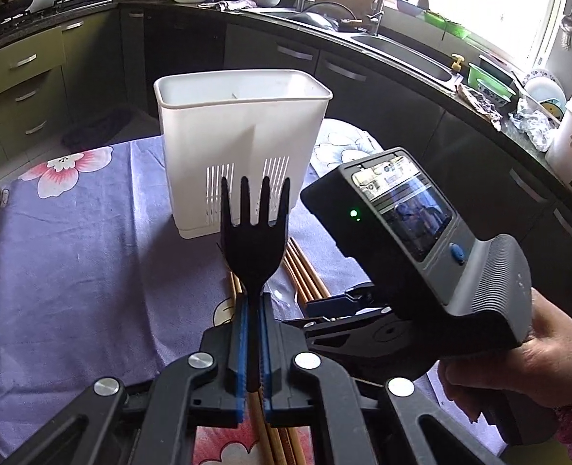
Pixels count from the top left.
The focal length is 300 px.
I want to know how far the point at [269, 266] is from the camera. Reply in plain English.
Roughly 13.4 cm.
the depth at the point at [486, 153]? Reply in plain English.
Around 64.5 cm.
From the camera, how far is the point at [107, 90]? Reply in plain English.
Roughly 142.9 cm from the viewpoint.
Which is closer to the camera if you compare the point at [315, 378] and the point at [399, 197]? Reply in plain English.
That's the point at [315, 378].
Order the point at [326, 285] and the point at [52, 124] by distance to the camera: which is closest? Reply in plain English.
The closer one is the point at [326, 285].
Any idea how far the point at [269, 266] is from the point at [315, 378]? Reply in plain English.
approx 6.7 cm
